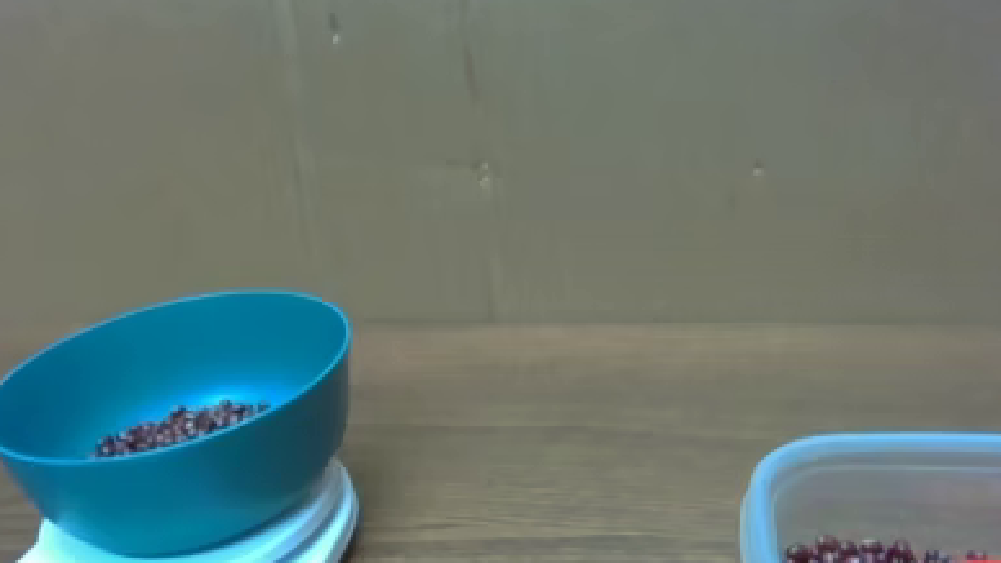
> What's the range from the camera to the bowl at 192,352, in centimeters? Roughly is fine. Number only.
46
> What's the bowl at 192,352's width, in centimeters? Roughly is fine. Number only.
14
